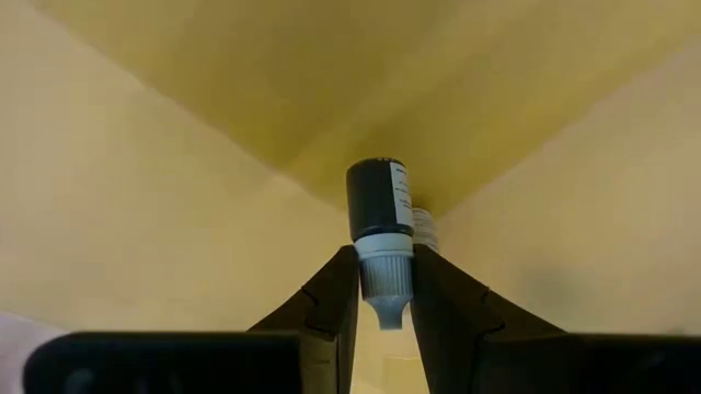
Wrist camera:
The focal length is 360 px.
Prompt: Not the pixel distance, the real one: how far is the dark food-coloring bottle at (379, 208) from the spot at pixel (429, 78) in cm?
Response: About 4.3 centimetres

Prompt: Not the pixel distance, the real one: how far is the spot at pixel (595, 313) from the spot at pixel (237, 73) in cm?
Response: About 21.6 centimetres

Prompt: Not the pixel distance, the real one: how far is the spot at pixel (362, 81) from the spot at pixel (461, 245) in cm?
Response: About 8.6 centimetres

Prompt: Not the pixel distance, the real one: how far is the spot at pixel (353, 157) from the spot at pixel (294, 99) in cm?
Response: About 2.8 centimetres

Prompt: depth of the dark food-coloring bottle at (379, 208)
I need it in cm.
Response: About 9.9 centimetres

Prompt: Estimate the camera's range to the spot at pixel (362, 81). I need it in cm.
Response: About 10.6 centimetres

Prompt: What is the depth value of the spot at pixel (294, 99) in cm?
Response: About 10.9 centimetres

